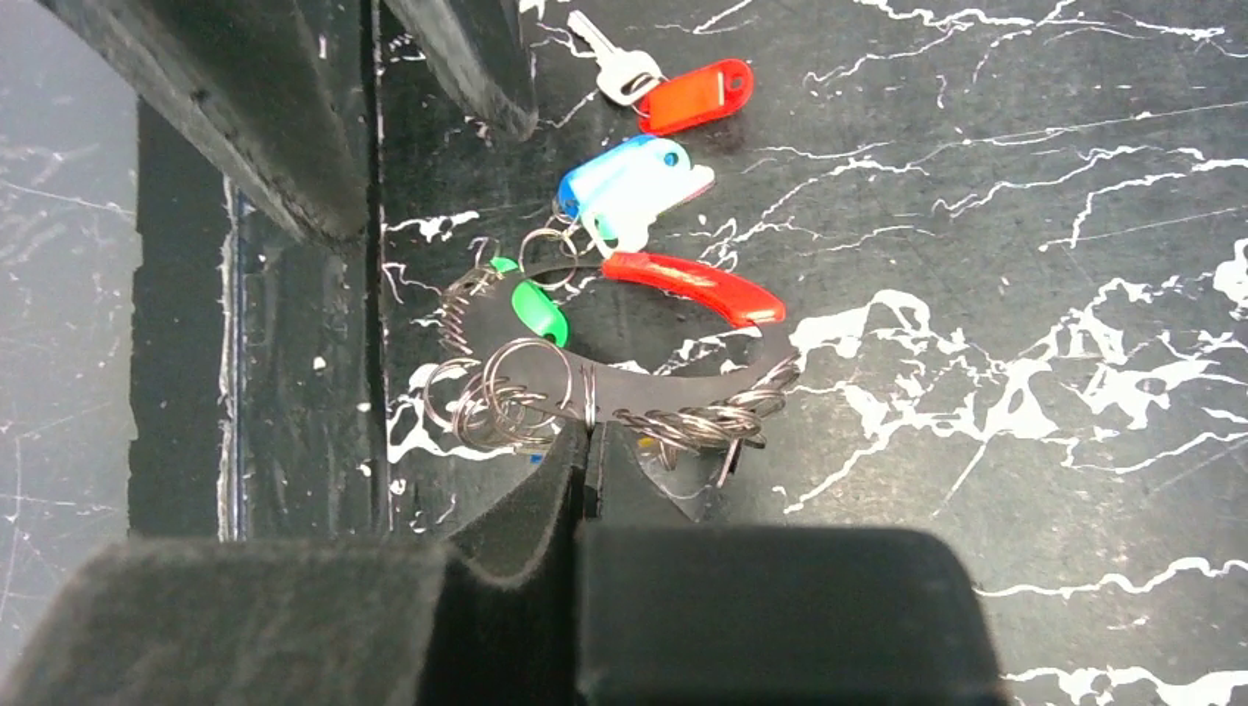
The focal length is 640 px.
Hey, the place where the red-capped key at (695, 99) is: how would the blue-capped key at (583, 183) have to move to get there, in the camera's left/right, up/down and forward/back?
right by 0.044 m / up by 0.032 m / back by 0.005 m

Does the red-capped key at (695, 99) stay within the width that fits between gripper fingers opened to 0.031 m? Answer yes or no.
yes

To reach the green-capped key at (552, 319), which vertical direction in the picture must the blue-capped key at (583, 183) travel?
down

